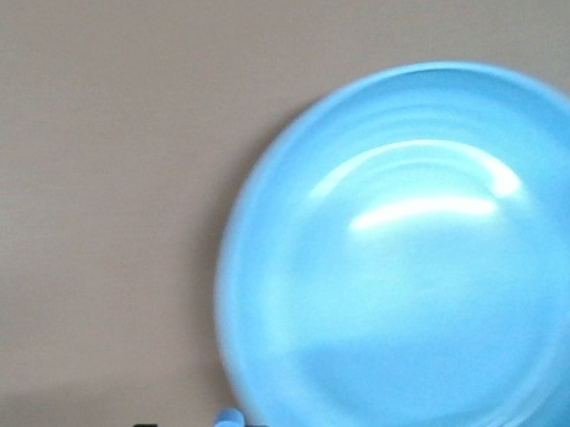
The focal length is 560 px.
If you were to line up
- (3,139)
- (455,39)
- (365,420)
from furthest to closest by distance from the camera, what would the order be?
(455,39) > (365,420) > (3,139)

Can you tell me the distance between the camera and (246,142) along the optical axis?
10.05 inches

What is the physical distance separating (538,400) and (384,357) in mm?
74

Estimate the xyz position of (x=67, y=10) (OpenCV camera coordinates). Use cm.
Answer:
(-9.4, -8.7, 24.1)

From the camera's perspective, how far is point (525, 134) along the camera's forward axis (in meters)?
0.262

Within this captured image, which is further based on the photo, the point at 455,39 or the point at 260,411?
the point at 455,39

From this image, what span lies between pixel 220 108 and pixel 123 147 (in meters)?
0.046

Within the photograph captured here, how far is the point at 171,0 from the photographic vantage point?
250mm

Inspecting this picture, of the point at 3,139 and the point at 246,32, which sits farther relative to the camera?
the point at 246,32

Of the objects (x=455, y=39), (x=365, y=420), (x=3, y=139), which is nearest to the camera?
(x=3, y=139)

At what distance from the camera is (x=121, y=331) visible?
0.242m

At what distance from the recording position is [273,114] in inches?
10.16

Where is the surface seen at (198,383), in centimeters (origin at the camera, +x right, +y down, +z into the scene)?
(-4.0, 7.8, 24.8)

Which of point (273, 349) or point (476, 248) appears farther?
point (476, 248)

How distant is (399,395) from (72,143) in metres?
0.187

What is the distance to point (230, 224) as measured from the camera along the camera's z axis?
0.252m

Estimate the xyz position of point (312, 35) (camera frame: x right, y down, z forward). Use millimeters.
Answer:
(12, -80, 263)

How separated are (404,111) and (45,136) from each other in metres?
0.157

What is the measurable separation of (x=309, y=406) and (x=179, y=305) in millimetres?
75

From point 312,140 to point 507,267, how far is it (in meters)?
0.112

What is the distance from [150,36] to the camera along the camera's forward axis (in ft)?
0.814

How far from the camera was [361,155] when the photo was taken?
0.258m

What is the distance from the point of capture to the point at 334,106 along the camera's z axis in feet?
0.808
